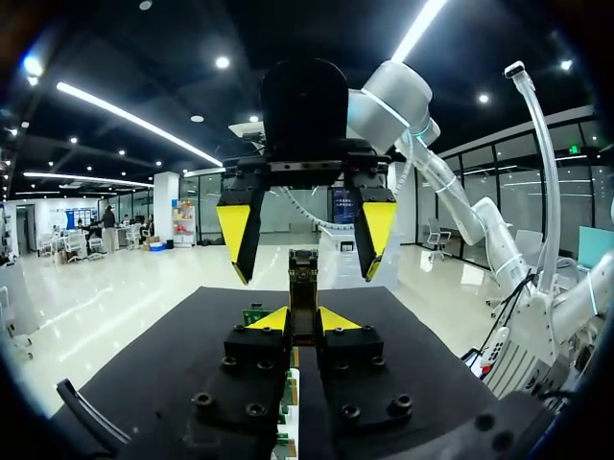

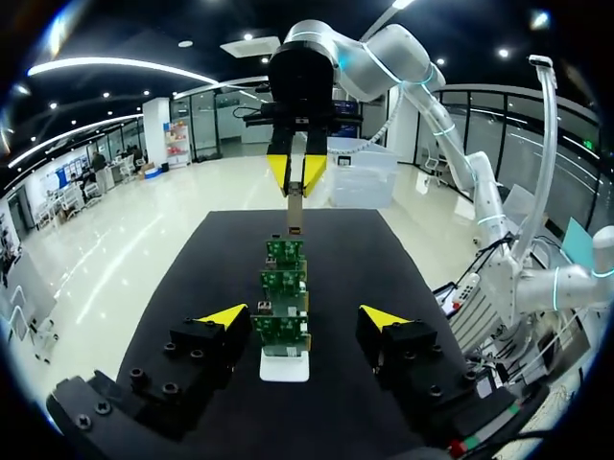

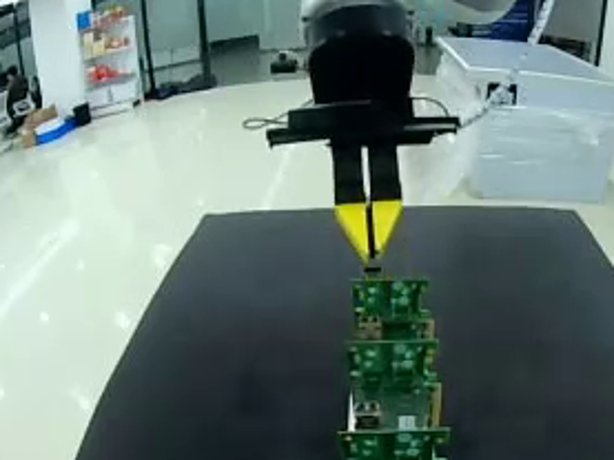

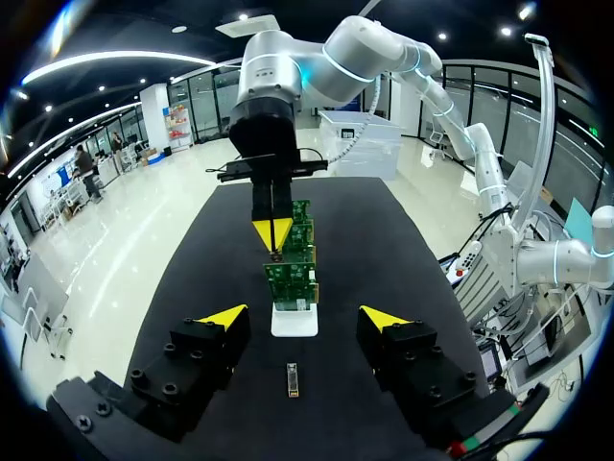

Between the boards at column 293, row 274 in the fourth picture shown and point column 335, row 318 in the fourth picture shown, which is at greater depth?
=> Point column 335, row 318 in the fourth picture shown.
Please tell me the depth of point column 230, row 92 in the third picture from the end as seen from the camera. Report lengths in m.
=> About 4.35 m.
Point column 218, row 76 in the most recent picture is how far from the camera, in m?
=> About 3.94 m.
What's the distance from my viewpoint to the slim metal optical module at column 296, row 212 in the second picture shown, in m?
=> About 0.20 m.
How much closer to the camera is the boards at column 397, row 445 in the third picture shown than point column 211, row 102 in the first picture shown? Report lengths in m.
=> 2.06 m.
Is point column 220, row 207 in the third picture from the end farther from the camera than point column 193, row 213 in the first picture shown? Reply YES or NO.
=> NO.
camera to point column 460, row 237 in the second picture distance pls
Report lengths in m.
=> About 2.11 m.
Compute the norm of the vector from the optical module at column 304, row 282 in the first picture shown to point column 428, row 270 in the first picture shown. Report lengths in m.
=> About 3.91 m.
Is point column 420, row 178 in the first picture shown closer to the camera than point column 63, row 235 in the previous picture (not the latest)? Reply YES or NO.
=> NO.
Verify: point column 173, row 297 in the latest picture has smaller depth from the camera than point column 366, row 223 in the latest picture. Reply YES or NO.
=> YES.
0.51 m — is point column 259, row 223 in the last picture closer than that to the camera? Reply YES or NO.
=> YES.
